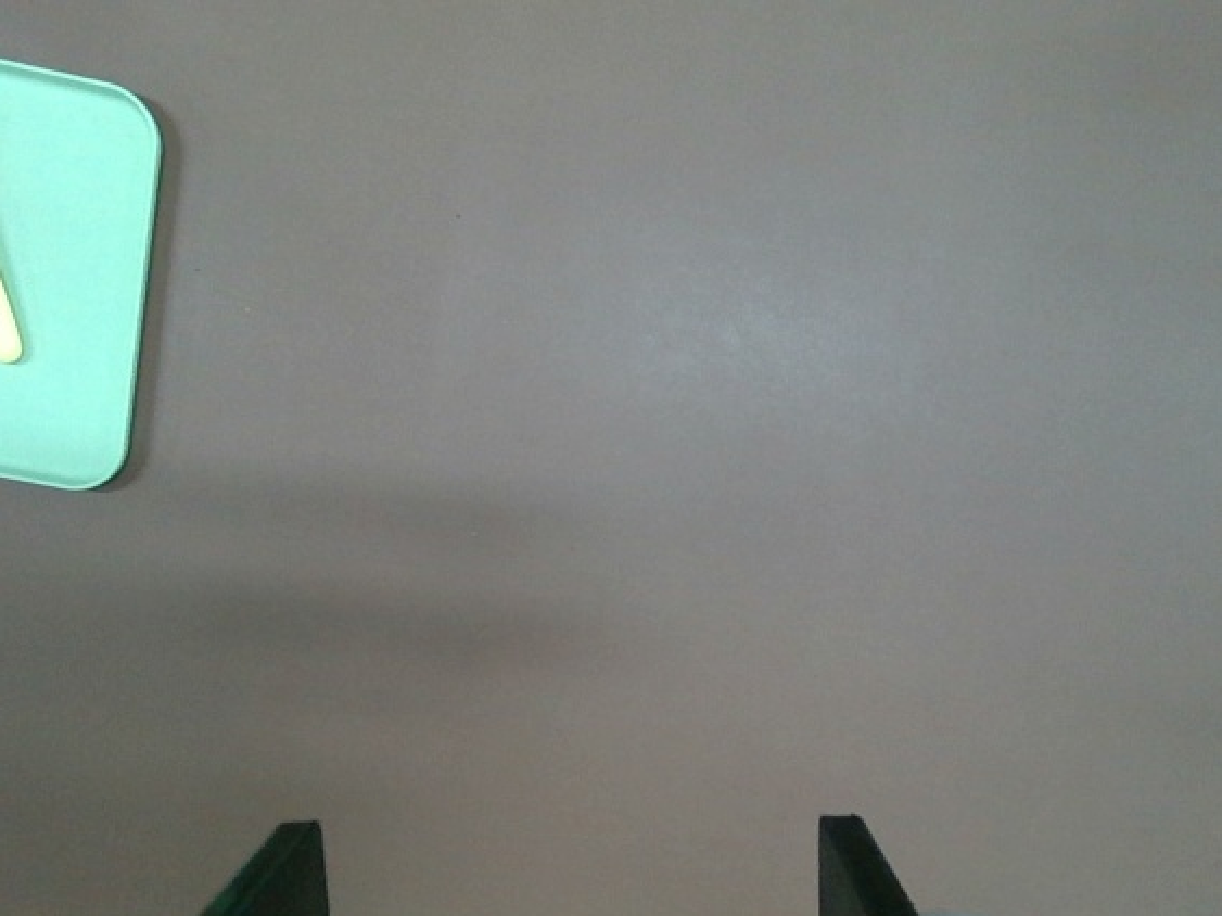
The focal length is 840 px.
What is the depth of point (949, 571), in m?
0.61
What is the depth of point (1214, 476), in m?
0.61
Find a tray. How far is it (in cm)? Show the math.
Location: (70, 142)
Endpoints: (44, 70), (44, 482)
Apparent size = 482 − 70 = 412 px
Physical size ≈ 26.8 cm
Depth = focal length × physical size / apparent size = 840 × 26.8 / 412 = 54.6 cm
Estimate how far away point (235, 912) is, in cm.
11.7
